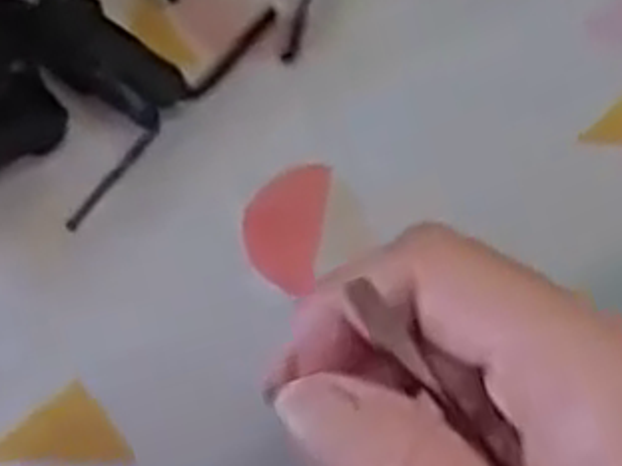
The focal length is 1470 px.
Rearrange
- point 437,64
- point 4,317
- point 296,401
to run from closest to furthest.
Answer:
point 296,401
point 4,317
point 437,64

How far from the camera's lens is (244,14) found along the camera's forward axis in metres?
0.41

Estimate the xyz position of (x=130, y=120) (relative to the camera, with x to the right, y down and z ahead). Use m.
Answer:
(-0.048, -0.030, 0.387)

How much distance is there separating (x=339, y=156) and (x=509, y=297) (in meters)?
0.13

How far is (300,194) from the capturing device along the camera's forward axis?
15.10 inches

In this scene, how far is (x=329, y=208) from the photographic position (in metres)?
0.38

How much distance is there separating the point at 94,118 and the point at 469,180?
10.0 cm

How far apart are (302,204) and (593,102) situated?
0.08 metres

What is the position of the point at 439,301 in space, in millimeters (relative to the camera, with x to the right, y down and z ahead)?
(23, 12, 266)

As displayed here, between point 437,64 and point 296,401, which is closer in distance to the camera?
point 296,401

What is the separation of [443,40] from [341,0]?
0.03 metres

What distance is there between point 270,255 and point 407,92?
0.06 metres

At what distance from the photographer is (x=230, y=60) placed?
1.307 feet

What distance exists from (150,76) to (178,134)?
1.7cm

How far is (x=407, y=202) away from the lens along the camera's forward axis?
38.5cm

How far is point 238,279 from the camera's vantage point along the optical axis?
1.224 ft

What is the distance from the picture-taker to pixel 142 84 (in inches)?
15.25

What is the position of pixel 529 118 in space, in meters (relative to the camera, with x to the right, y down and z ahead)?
(0.058, -0.030, 0.395)

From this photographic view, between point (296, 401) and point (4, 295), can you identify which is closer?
point (296, 401)

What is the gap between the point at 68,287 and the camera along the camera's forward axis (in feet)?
1.21

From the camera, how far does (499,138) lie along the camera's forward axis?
392 mm

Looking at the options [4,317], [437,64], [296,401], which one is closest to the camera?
[296,401]
